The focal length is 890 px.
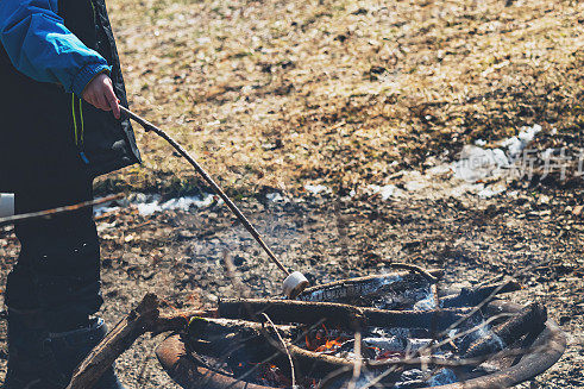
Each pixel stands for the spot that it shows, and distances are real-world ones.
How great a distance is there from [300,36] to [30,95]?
12.3 feet

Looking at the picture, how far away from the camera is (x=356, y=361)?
7.98ft

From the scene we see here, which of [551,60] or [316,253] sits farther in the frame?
[551,60]

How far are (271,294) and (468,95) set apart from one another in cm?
202

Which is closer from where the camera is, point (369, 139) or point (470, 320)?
point (470, 320)

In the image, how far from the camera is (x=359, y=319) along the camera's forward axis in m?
2.77

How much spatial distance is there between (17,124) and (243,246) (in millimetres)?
1834

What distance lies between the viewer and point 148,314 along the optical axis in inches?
114

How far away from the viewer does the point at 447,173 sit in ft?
16.9

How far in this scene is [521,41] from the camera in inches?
235

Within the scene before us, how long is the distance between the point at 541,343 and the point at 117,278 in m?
2.62

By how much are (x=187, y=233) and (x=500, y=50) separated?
250cm

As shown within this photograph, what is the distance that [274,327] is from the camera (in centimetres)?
275

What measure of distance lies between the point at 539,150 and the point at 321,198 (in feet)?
4.17

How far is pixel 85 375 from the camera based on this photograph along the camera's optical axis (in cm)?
291

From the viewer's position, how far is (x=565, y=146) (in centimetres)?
511

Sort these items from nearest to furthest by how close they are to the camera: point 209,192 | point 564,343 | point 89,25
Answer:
1. point 564,343
2. point 89,25
3. point 209,192

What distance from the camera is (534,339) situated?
2713 millimetres

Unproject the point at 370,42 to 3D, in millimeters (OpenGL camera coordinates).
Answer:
(567, 1102, -6420)

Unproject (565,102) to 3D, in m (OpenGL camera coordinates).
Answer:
(1.63, 0.55, -5.37)

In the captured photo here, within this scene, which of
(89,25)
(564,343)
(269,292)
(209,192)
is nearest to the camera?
(564,343)

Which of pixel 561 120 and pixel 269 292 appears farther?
pixel 561 120

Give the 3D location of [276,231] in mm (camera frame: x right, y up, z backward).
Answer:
(-85, -200, -4836)
